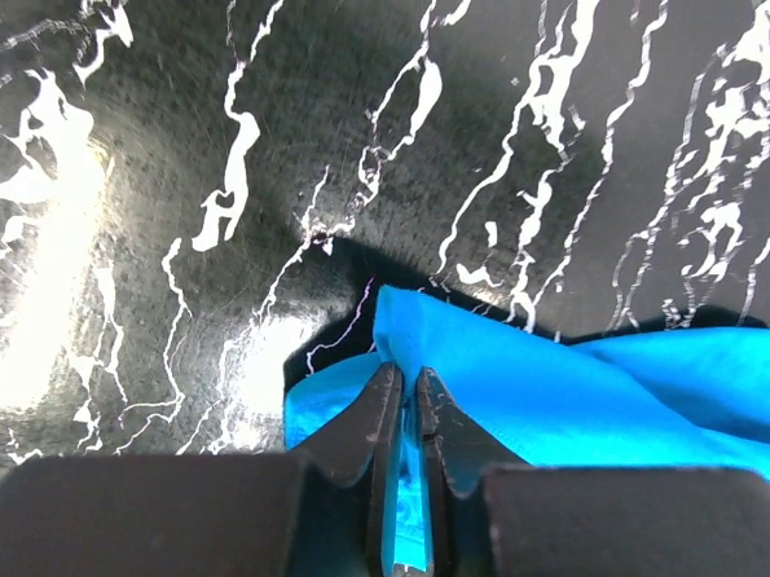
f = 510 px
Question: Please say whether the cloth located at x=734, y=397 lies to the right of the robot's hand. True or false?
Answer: True.

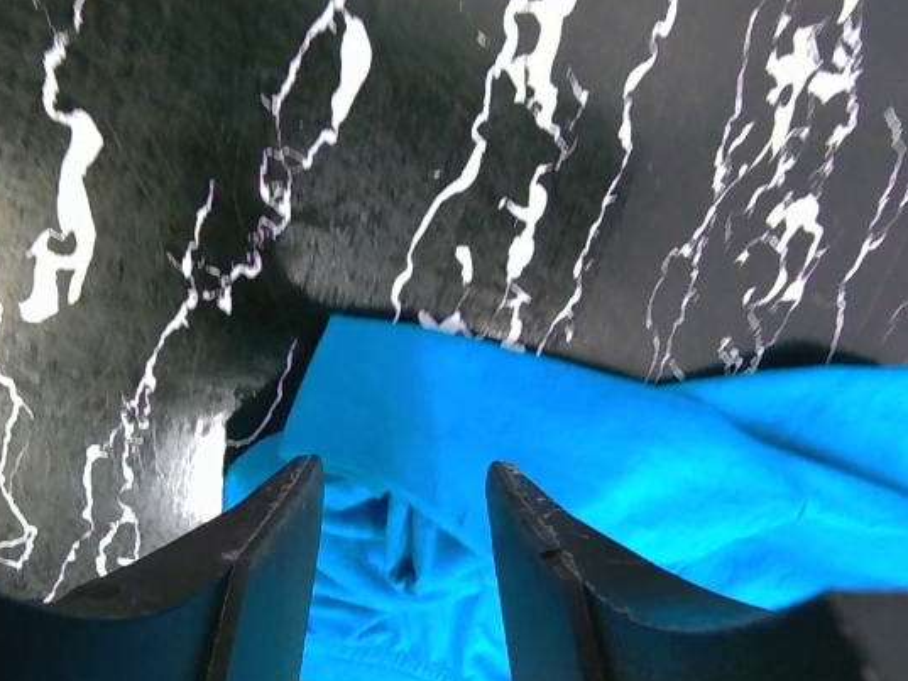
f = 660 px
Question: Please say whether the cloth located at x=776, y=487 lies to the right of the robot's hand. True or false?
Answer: True.

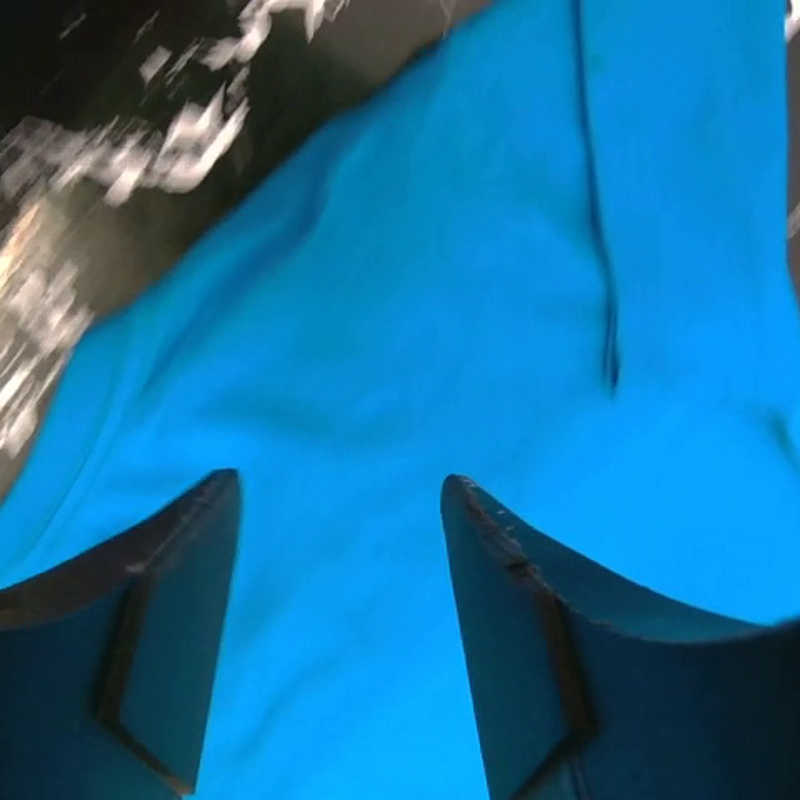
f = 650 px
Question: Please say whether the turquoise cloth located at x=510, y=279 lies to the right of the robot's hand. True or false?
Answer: True.

